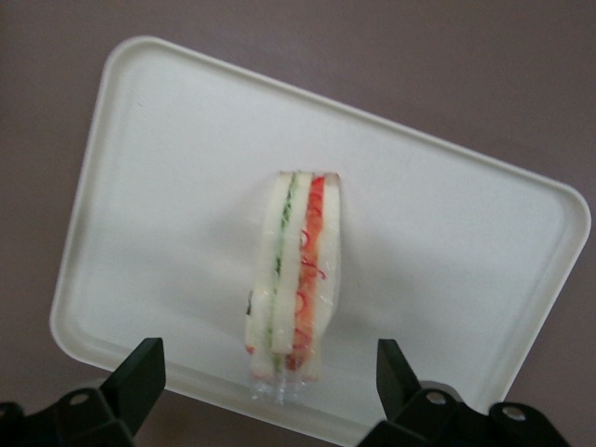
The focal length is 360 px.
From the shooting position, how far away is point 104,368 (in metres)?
0.307

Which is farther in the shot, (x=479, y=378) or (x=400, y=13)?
(x=479, y=378)

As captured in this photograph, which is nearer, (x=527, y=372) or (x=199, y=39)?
(x=199, y=39)

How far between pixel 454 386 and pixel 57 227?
0.360m

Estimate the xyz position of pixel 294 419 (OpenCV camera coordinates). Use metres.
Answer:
(-0.005, 0.169, 0.317)

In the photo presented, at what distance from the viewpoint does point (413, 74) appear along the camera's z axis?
0.263m

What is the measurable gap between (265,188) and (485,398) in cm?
25.7

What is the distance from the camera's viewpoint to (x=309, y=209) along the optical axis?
243mm

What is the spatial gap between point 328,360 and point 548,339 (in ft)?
0.601

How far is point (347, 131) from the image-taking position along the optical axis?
272mm

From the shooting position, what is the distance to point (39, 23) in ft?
0.876

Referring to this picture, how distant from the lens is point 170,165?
281mm

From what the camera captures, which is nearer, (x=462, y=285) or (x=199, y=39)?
(x=199, y=39)

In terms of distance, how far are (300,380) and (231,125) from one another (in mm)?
192

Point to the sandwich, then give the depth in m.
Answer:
(293, 279), 0.230 m

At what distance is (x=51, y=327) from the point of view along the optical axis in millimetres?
301

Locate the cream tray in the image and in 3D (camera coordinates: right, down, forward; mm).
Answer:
[466,242], at (131, 11, 284)

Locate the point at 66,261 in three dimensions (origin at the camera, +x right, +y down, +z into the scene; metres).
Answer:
(-0.191, 0.027, 0.293)

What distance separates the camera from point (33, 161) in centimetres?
28.7
